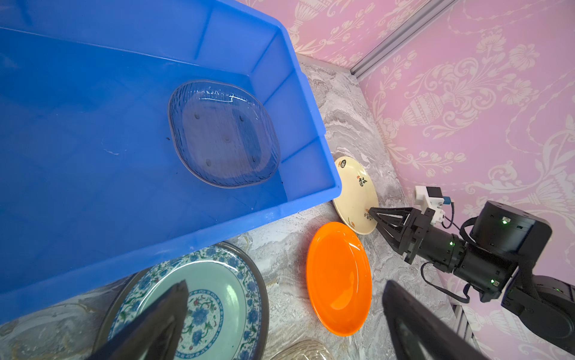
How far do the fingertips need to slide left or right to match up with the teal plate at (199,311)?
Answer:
8.7 centimetres to the left
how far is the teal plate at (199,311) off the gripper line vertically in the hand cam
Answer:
11.8 centimetres down
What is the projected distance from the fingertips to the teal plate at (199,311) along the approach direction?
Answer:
6.2 centimetres
